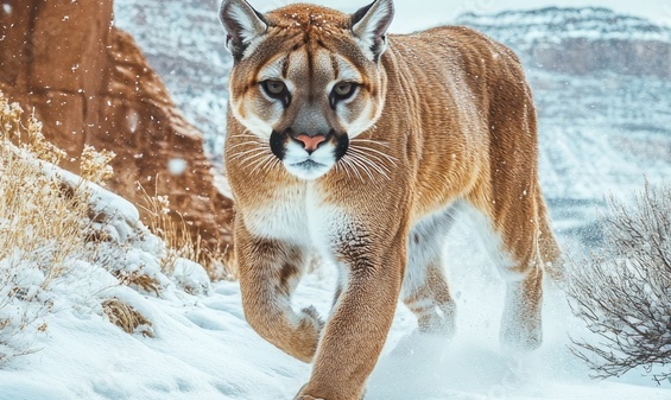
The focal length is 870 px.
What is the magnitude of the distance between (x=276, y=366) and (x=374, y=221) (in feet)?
5.56

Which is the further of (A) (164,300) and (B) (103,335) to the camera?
(A) (164,300)

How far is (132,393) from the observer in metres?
3.66

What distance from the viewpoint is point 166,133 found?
12.0 m

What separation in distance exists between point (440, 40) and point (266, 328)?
232 cm

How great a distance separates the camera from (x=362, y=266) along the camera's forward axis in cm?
366

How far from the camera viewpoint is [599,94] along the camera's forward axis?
78360mm

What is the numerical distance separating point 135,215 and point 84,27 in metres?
5.37

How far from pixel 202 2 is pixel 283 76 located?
67922mm

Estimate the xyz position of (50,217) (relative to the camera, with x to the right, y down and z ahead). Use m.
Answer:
(-1.51, 0.09, 4.69)

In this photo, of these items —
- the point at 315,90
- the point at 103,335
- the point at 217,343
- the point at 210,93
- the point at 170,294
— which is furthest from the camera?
the point at 210,93

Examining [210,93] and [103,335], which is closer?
[103,335]

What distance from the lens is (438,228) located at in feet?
17.4

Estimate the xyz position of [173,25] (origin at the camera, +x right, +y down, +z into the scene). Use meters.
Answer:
(-12.45, -13.50, 67.56)

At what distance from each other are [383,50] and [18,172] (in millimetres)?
2087

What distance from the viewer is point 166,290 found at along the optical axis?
5943 millimetres

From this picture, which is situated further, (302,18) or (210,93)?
(210,93)

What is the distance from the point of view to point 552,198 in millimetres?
54548

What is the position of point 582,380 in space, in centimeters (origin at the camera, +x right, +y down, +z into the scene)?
(141, 103, 494)

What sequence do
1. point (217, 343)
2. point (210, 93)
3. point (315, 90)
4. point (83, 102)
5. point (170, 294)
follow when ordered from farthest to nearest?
point (210, 93)
point (83, 102)
point (170, 294)
point (217, 343)
point (315, 90)

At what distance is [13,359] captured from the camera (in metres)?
3.53

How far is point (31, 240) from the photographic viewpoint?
4301 mm

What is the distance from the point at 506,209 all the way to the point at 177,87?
55523mm
